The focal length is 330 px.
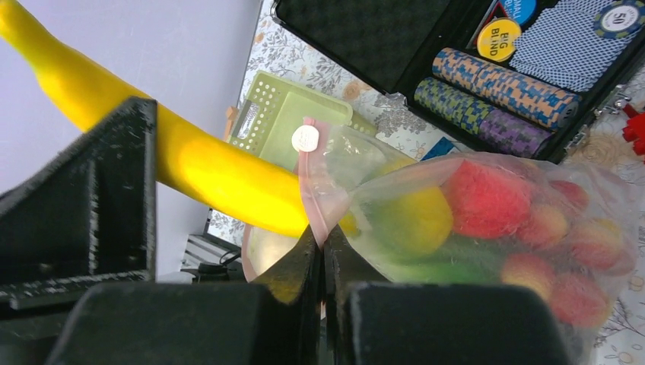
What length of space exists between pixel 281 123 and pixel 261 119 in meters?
0.043

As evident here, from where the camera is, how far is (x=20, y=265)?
12.9 centimetres

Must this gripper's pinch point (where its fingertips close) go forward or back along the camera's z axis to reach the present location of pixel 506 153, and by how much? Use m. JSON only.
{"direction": "forward", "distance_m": 0.213}

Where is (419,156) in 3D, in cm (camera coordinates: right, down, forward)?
(13.5, -4.3, 47.2)

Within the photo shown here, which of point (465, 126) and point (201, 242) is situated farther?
point (201, 242)

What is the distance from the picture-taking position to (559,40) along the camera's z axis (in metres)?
0.355

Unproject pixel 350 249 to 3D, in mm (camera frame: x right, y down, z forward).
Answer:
(8, 20, 106)

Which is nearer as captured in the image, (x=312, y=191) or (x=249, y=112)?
(x=312, y=191)

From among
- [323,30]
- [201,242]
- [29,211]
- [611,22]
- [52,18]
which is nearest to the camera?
[29,211]

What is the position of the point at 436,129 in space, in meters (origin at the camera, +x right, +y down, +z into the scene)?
(0.157, -0.080, 0.463)

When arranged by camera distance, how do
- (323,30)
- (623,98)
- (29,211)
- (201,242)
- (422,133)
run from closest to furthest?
(29,211) → (623,98) → (323,30) → (422,133) → (201,242)

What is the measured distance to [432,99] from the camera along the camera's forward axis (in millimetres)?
425

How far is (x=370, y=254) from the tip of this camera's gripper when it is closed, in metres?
0.034

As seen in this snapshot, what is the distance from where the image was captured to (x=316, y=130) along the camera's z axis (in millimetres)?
183

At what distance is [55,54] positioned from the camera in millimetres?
133

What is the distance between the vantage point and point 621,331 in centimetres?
30.0

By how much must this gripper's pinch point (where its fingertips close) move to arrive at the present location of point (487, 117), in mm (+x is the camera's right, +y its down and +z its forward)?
(185, -97, 223)

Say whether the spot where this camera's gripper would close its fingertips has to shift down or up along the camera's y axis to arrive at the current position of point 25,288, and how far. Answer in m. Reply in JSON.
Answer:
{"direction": "down", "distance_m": 0.021}

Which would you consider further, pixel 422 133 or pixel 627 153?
pixel 422 133

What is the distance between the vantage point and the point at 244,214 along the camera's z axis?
0.546 ft

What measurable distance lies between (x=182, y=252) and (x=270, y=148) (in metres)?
0.407

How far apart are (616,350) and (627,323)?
2.7 cm

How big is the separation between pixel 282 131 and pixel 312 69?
14.1cm

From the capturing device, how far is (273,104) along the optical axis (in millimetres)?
698

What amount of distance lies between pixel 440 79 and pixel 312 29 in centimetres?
18.2

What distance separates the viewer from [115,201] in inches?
5.69

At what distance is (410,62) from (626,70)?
0.772ft
